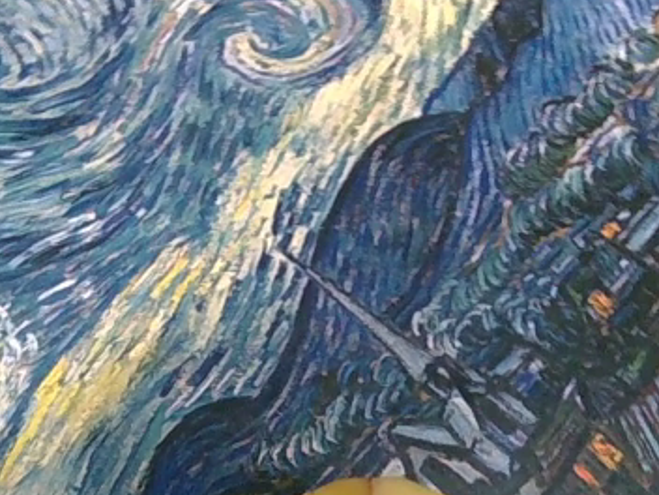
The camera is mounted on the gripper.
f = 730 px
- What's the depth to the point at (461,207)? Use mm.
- 119 mm
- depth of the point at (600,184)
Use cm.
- 12.0 cm
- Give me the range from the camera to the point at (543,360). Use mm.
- 106 mm
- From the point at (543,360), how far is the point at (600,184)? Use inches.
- 1.3 in
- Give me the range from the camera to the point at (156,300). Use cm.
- 10.4 cm
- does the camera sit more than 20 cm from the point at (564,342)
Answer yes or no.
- No
